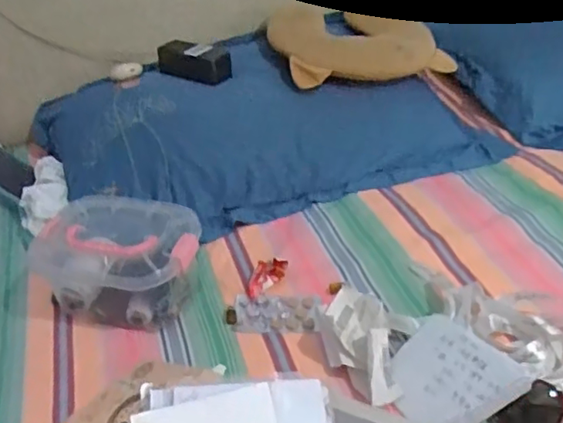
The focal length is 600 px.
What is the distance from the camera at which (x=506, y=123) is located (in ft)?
3.458

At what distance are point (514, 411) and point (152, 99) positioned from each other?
69.7cm

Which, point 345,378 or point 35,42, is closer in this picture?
point 345,378

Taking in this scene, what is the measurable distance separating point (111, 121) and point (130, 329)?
0.358 metres

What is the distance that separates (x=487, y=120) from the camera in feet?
3.568

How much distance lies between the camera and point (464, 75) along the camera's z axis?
3.731ft

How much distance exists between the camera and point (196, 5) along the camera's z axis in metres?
1.155

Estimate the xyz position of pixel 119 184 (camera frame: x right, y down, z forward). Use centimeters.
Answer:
(-23.9, -3.9, 88.3)

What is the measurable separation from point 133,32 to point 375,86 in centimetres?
47.7

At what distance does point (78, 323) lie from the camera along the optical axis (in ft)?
2.517

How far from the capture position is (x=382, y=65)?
39.53 inches

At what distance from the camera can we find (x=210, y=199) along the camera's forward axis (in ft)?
2.994

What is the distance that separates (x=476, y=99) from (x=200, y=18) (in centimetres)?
54.5

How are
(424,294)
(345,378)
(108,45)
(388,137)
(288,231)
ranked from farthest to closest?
(108,45), (388,137), (288,231), (424,294), (345,378)

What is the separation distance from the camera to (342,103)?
1007mm

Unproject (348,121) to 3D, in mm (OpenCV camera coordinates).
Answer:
(112, -149, 997)

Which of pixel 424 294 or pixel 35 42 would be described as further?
pixel 35 42

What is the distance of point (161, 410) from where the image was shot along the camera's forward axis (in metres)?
0.346

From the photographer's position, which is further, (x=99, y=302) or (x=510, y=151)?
(x=510, y=151)

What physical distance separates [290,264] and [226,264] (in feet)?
0.294

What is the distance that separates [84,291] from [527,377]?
51.3 centimetres

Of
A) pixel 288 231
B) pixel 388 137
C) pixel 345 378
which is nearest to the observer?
pixel 345 378

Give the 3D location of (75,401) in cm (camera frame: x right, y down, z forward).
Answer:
(-22.3, 20.6, 65.0)
